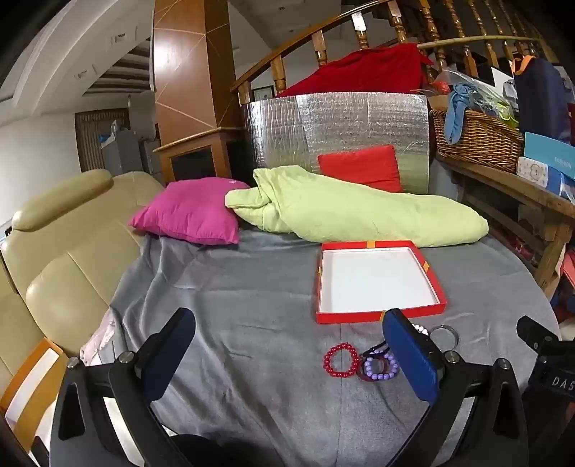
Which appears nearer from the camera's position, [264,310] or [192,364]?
[192,364]

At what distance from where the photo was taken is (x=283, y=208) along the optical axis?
638 mm

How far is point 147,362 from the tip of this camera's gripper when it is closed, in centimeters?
8.6

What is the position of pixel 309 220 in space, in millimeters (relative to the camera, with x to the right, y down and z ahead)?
(66, -77, 627)

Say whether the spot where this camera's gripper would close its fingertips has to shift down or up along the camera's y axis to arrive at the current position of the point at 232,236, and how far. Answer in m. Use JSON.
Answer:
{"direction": "up", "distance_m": 0.068}

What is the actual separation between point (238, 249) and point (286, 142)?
0.71 metres

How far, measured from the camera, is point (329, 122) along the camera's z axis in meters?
1.01

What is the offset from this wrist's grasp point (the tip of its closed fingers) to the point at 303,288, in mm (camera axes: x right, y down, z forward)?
(38, 64, 383)

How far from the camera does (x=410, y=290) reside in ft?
1.49

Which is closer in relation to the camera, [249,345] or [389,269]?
[249,345]

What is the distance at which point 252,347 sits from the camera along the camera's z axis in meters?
0.36

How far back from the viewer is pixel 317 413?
0.25 metres

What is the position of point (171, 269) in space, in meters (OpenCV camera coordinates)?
(-0.348, 0.069, 0.597)

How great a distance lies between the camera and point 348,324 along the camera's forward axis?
0.40 m

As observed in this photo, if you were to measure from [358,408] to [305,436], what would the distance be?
0.09 m

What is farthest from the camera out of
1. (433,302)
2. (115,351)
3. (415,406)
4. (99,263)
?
(99,263)

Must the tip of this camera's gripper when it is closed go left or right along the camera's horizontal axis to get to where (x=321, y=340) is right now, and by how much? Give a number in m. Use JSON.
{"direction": "right", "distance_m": 0.063}

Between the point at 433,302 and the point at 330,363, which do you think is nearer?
the point at 330,363

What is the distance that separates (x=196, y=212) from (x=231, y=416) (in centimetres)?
59.8

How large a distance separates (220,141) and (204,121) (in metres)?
0.15

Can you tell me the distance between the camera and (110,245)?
1.765ft

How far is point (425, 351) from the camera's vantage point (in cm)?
6.7

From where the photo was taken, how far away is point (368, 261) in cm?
58.3

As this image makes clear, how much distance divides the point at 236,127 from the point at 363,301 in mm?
1060

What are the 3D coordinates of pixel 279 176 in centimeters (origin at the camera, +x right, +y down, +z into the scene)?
(-2.6, -23.8, 71.9)

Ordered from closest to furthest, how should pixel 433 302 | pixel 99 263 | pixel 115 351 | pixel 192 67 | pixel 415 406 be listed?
pixel 415 406, pixel 115 351, pixel 433 302, pixel 99 263, pixel 192 67

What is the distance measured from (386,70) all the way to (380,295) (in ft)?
3.93
